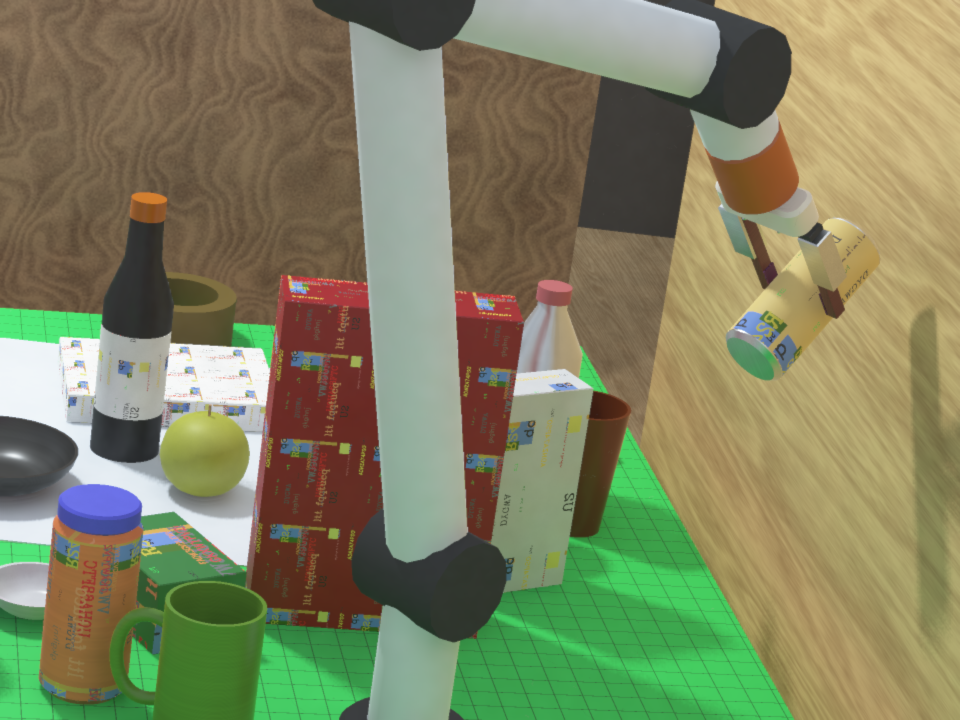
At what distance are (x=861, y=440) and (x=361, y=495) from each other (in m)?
0.424

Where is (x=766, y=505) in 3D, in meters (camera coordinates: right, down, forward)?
(0.255, 0.130, 2.545)

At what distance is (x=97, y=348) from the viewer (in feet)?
8.628

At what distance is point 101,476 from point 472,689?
0.443m

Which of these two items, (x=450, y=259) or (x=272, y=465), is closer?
(x=450, y=259)

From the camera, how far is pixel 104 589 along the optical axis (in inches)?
79.32

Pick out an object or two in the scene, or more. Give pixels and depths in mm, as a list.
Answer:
- mug (200, 652): 1961 mm
- bottle (134, 342): 2423 mm

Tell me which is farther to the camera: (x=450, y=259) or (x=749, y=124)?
(x=749, y=124)

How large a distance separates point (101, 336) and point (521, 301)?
26.77 inches

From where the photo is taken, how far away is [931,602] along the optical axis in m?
2.146

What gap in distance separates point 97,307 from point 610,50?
116.4 cm

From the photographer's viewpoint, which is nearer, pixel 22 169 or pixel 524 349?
pixel 524 349

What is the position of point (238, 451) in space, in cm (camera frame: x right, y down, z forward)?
(-20.2, 7.7, 239.3)

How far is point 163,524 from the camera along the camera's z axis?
2.218m

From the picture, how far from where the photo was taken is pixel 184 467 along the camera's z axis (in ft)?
7.813

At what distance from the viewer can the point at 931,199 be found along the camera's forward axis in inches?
86.52

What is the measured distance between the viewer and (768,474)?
2.545m

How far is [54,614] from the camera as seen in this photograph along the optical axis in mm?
2030
